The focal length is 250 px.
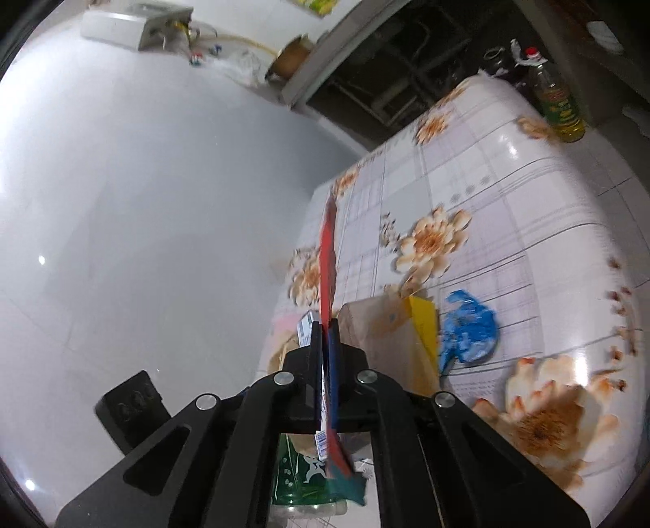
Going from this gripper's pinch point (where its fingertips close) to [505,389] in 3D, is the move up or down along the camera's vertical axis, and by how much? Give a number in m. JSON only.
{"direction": "down", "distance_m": 0.054}

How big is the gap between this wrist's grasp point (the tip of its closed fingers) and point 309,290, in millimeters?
345

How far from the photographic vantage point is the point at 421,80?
87.8 cm

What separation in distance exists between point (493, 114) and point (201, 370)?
2.262 feet

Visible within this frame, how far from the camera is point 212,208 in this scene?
56.5cm

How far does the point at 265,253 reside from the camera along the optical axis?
2.020ft

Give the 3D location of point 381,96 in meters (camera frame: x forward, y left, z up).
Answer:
(1.139, -0.334, 0.970)

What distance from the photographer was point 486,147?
9.75 inches

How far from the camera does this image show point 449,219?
0.267 m

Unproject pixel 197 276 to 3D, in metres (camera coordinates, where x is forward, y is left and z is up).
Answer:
(0.496, 0.270, -0.018)

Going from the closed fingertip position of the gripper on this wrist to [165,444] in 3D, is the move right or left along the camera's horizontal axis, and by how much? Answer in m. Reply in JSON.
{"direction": "left", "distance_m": 0.045}

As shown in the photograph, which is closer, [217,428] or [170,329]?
[217,428]

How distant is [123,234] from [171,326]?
0.229m

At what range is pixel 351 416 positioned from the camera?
2.55 inches

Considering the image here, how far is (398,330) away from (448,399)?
131 mm

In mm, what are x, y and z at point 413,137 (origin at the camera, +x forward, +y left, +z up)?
(429, -184, 265)

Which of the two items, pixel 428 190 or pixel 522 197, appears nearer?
pixel 522 197

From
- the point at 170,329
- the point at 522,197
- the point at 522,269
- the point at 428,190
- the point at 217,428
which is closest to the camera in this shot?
the point at 217,428

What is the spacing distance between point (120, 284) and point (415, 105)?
1497 mm

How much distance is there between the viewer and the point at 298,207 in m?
0.736

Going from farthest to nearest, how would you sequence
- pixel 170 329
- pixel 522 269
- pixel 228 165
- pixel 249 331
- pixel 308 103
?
pixel 308 103 > pixel 228 165 > pixel 249 331 > pixel 170 329 > pixel 522 269

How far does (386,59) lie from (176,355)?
1.430m

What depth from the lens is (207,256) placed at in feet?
1.720

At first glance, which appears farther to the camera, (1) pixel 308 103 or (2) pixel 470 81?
(1) pixel 308 103

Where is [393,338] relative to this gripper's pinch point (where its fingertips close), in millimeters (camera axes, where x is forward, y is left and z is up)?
(57, -55, -18)

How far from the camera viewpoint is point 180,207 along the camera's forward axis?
0.512 meters

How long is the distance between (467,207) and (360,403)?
26.3 cm
